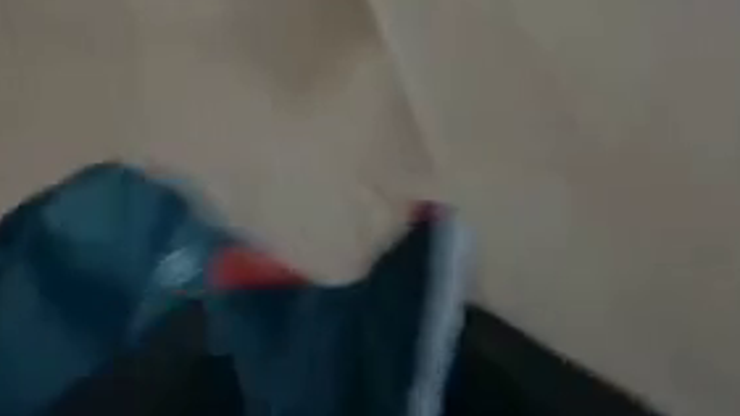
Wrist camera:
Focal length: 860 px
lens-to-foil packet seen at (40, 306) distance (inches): 4.2
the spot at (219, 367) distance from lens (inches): 4.0
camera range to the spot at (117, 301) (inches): 4.2
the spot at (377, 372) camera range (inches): 3.9
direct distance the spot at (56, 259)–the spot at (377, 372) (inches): 1.8
